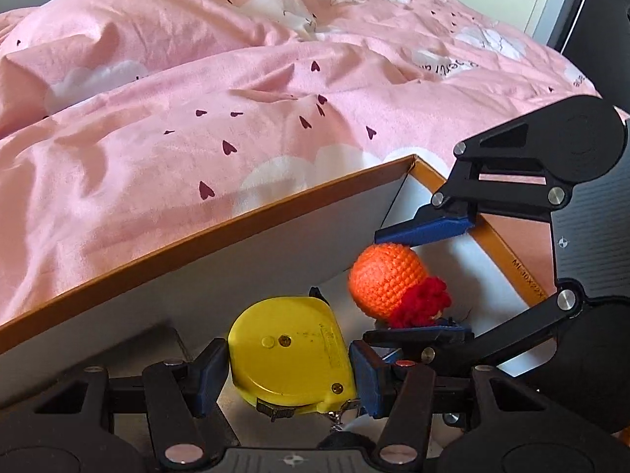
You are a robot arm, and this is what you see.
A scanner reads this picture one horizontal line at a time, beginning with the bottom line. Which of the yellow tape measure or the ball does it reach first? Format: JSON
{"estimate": "the yellow tape measure"}
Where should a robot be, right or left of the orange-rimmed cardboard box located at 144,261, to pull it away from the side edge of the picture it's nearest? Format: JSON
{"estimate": "right"}
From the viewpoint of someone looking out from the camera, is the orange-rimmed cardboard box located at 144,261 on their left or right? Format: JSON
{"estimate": "left"}
